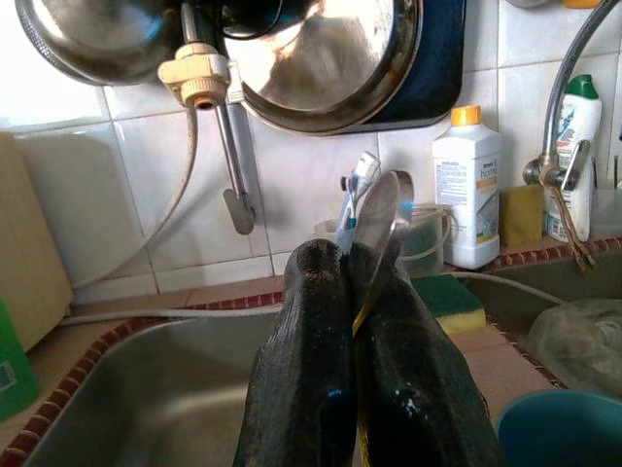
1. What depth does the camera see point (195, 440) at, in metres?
Maybe 0.526 m.
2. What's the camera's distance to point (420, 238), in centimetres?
It's about 51.9 cm away.
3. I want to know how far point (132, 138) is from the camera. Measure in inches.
Somewhere near 21.5 in.
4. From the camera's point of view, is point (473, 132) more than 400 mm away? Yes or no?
Yes.
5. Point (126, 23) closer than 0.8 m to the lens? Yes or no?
Yes.
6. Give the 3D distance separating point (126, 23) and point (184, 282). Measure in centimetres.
Approximately 36.6 cm.
